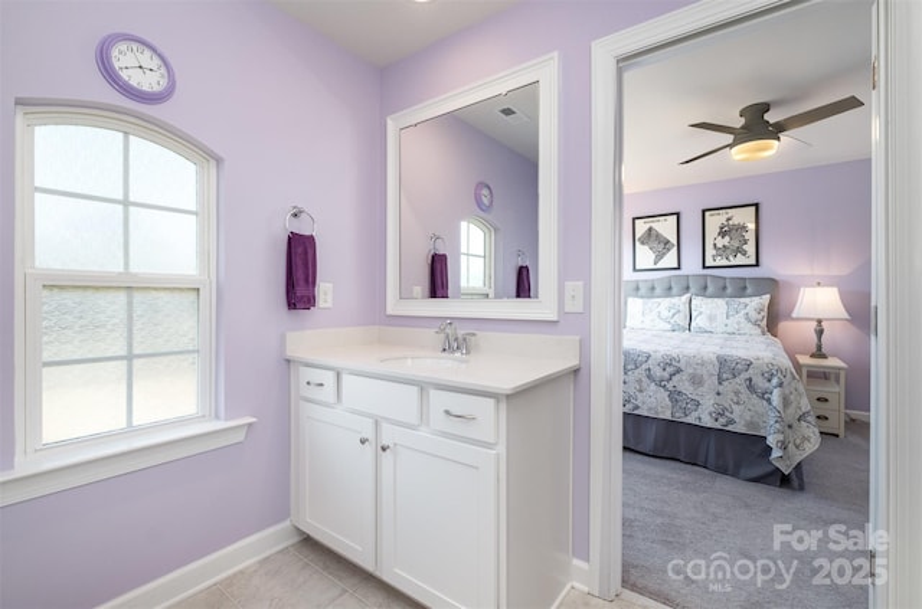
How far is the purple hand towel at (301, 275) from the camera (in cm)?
189.9
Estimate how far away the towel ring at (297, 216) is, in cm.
194.2
